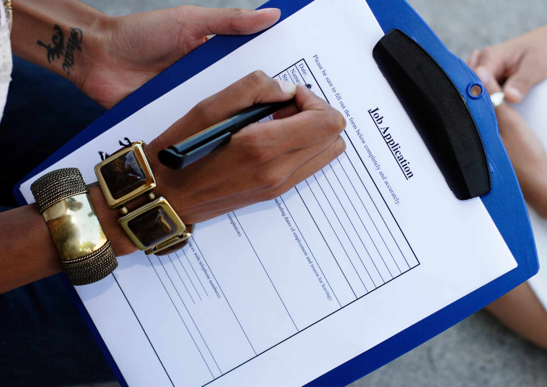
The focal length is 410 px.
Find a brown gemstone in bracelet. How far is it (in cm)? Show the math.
Position in the image: (152, 226)
Edges: (130, 228), (175, 225)
Size in the image = √((175 − 130)² + (228 − 225)²) = 45 px
Real size ≈ 2.9 cm
Depth = focal length × real size ÷ size in the image = 410 × 2.9 ÷ 45 = 26.4 cm
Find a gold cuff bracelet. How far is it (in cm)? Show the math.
Position in the image: (74, 226)
Edges: (51, 172), (97, 280)
Size in the image = √((97 − 51)² + (280 − 172)²) = 117 px
Real size ≈ 7.2 cm
Depth = focal length × real size ÷ size in the image = 410 × 7.2 ÷ 117 = 25.2 cm
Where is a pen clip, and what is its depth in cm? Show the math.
Position in the image: (192, 154)
Edges: (161, 162), (231, 137)
Size in the image = √((231 − 161)² + (162 − 137)²) = 74 px
Real size ≈ 3.8 cm
Depth = focal length × real size ÷ size in the image = 410 × 3.8 ÷ 74 = 21.1 cm
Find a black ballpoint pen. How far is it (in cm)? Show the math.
Position in the image: (216, 135)
Edges: (162, 162), (310, 85)
Size in the image = √((310 − 162)² + (162 − 85)²) = 167 px
Real size ≈ 9.2 cm
Depth = focal length × real size ÷ size in the image = 410 × 9.2 ÷ 167 = 22.6 cm
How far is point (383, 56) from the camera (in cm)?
26.3
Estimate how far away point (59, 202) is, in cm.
24.7
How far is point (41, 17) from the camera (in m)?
0.319
